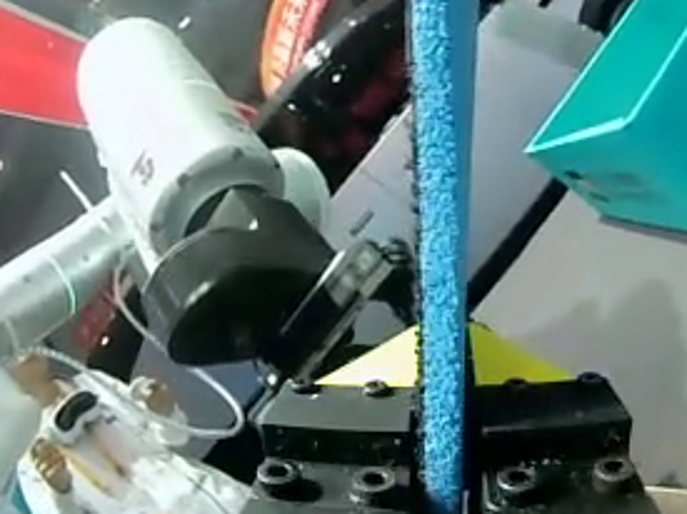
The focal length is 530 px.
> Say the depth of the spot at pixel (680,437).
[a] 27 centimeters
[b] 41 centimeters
a
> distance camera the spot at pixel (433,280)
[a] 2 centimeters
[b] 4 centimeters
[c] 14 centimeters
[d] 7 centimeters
d
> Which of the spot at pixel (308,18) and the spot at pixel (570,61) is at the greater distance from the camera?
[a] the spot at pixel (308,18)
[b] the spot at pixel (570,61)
a
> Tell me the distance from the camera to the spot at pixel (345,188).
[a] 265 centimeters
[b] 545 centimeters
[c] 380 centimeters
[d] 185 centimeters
a
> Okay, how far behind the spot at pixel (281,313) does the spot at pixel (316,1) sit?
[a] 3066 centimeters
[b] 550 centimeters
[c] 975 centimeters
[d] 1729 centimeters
b
